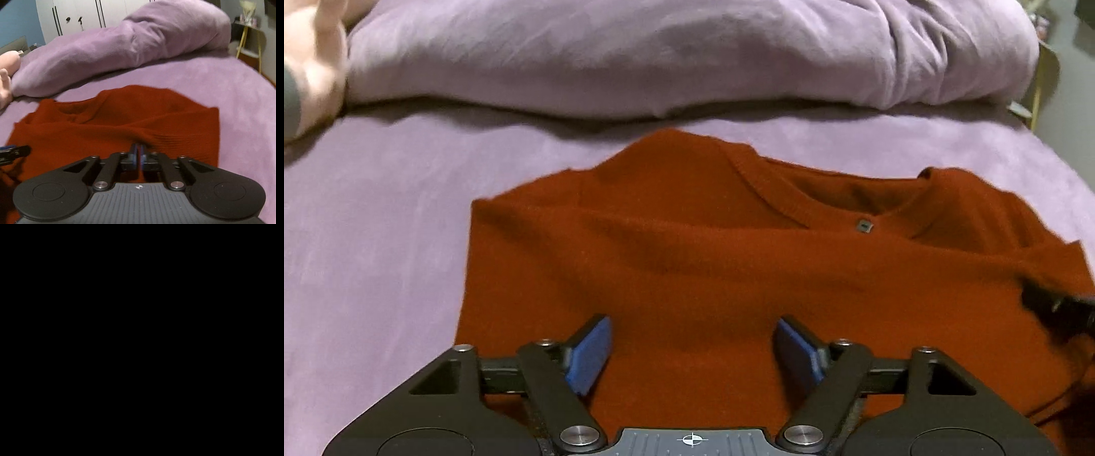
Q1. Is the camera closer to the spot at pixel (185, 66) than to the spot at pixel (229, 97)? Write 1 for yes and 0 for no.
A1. 0

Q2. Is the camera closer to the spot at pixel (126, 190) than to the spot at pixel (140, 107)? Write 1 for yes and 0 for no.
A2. 1

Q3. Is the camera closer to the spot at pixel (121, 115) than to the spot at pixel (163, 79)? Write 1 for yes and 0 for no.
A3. 1

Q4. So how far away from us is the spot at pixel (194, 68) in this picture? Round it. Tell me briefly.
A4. Maybe 0.30m.

